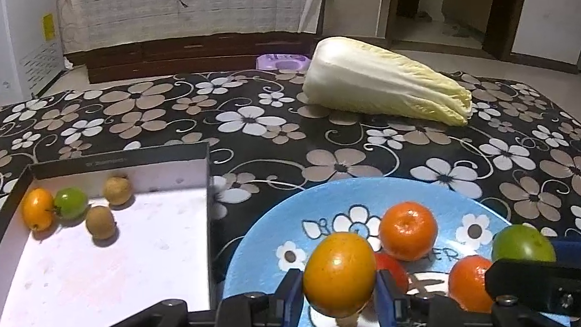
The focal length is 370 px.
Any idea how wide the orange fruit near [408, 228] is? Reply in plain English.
The breadth of the orange fruit near [408, 228] is about 1.5 in.
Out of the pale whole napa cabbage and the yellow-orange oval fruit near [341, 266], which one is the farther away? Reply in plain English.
Of the pair the pale whole napa cabbage and the yellow-orange oval fruit near [341, 266], the one farther out is the pale whole napa cabbage.
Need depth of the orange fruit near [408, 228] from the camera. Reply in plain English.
By my estimate, the orange fruit near [408, 228] is 9.4 in from the camera.
